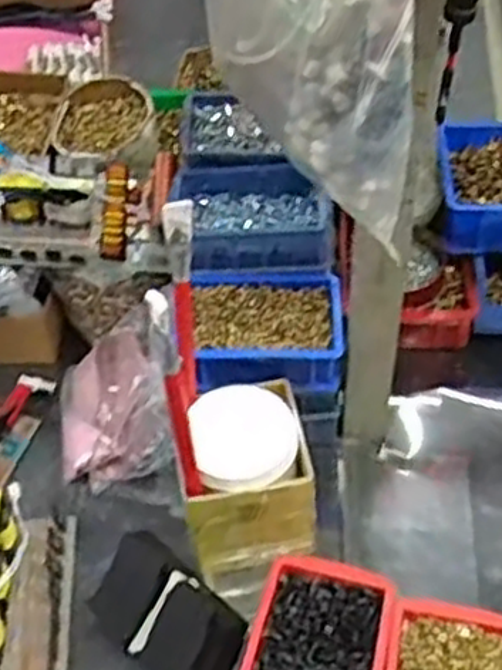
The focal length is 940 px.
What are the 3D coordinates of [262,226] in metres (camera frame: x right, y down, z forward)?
(0.010, -0.101, 0.866)

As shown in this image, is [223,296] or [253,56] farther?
[223,296]

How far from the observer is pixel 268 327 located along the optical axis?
832 mm

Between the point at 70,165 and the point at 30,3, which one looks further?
the point at 30,3

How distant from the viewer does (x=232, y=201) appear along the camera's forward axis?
0.895 meters

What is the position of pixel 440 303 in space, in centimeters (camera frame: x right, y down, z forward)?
(19.3, -3.3, 96.9)

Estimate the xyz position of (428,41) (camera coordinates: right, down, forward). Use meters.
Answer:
(0.110, -0.181, 0.570)

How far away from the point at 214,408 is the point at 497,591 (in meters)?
0.281

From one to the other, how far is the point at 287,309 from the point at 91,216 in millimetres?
226

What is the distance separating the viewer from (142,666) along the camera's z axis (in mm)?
756

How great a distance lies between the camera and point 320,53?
488mm

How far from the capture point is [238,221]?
878mm

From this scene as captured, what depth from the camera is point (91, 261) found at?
2.985 ft

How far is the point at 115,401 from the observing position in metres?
0.901

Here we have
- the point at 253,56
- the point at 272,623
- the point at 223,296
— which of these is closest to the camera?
the point at 253,56

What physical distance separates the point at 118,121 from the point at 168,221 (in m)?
0.431

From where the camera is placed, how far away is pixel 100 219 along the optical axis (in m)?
0.920

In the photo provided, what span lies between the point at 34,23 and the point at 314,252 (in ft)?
2.771

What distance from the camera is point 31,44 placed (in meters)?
1.394

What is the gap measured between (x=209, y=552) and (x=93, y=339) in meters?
0.283

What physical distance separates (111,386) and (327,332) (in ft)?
0.762

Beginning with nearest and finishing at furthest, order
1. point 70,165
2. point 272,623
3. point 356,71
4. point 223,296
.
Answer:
point 356,71 → point 272,623 → point 223,296 → point 70,165

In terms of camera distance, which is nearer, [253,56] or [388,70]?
[388,70]
